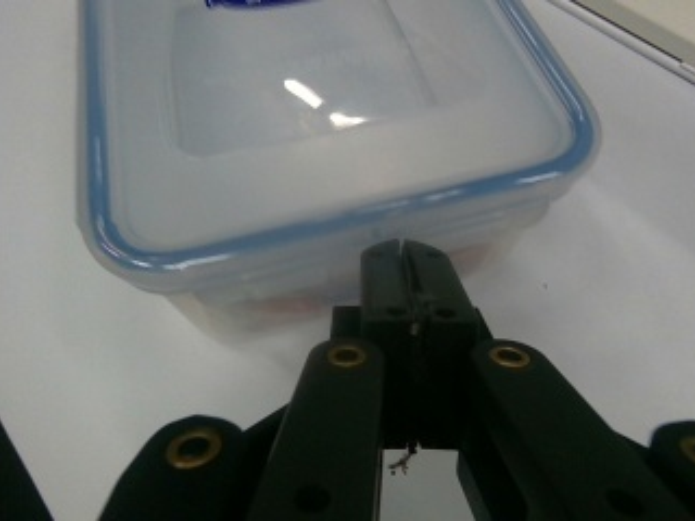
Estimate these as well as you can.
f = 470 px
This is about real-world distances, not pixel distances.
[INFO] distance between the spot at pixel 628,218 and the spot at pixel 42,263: 22 centimeters
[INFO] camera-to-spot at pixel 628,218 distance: 18 centimeters
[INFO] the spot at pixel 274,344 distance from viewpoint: 16 centimeters
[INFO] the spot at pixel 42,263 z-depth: 18 centimeters
